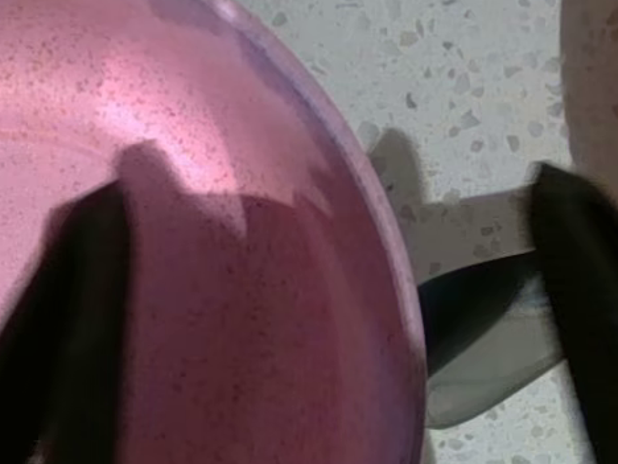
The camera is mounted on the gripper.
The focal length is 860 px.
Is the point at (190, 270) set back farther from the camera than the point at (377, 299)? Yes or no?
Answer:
Yes
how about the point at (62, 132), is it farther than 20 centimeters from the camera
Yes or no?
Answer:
No
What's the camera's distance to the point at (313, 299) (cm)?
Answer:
13.5
